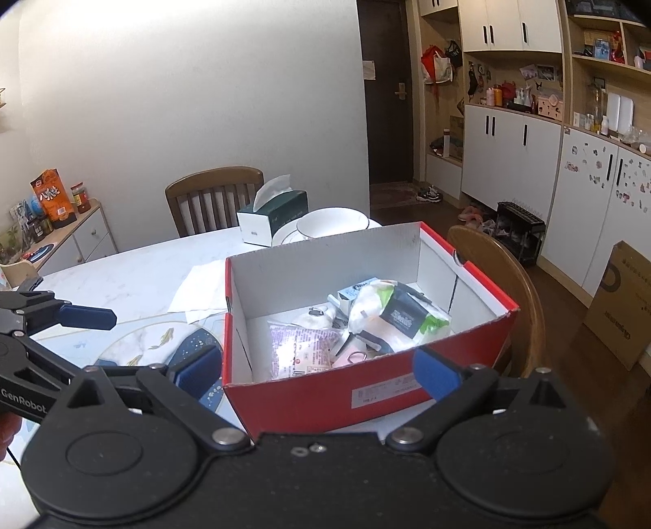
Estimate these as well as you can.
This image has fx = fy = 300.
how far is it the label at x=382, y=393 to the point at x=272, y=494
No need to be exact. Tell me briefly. 240 mm
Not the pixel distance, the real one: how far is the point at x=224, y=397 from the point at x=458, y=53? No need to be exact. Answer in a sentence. The distance is about 3243 mm.
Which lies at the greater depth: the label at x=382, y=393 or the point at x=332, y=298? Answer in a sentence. That's the point at x=332, y=298.
